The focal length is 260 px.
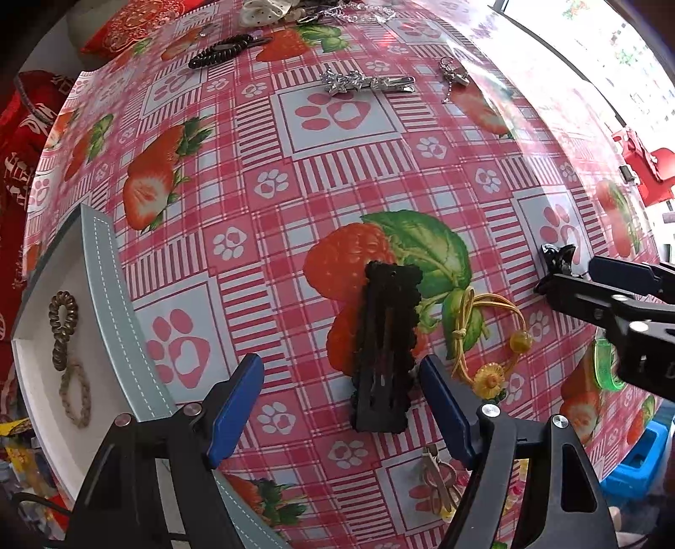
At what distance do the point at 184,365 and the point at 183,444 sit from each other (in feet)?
0.255

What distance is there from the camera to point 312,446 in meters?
0.115

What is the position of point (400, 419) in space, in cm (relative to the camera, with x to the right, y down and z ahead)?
(2.8, 6.0, 10.7)

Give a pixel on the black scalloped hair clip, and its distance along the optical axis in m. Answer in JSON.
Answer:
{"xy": [386, 351], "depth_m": 0.114}

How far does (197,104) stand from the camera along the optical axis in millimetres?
143

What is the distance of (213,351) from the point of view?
0.121 meters

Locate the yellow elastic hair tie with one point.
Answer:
(485,334)

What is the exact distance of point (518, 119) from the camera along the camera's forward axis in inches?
5.51

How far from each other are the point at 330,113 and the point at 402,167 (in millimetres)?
60

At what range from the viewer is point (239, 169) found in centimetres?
13.4

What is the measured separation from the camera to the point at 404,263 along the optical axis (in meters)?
0.126

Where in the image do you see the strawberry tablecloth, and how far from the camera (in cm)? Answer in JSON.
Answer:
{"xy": [346, 178], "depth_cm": 13.2}

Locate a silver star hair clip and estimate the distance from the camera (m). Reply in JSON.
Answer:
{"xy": [365, 82], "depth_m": 0.141}

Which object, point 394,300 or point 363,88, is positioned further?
point 363,88

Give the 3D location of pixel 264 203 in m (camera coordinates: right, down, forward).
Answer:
(-0.041, -0.046, 0.131)

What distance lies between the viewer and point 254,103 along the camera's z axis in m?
0.142

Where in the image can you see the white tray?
(106,270)

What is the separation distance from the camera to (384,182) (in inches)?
5.19

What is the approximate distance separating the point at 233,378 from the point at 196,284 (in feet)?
0.209

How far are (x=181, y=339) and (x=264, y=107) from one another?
15.7cm

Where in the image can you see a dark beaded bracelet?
[222,47]

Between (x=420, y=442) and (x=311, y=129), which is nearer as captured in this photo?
(x=420, y=442)
